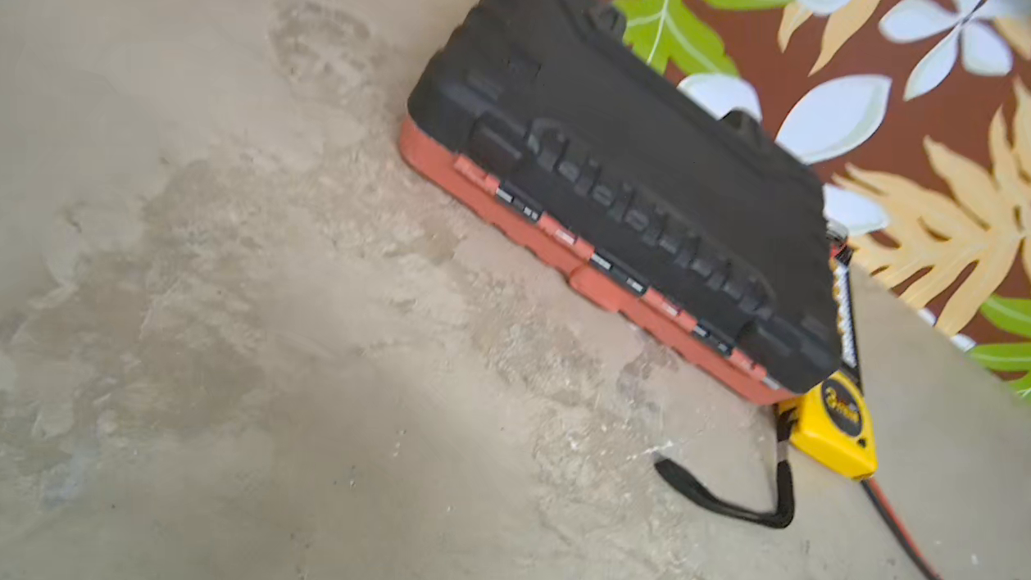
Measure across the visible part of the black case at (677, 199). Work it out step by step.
True size ≈ 25.5 cm
Opposite edges: (461, 24), (836, 328)
Size in pixels = √((836 − 461)² + (328 − 24)²) = 483 px
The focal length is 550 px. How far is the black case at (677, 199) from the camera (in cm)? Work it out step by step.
Depth = focal length × true size ÷ size in pixels = 550 × 25.5 ÷ 483 = 29.0 cm
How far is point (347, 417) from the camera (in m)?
0.221
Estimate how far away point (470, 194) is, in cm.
29.2
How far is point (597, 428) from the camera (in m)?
0.276
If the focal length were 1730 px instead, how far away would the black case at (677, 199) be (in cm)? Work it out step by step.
Depth = focal length × true size ÷ size in pixels = 1730 × 25.5 ÷ 483 = 91.3 cm
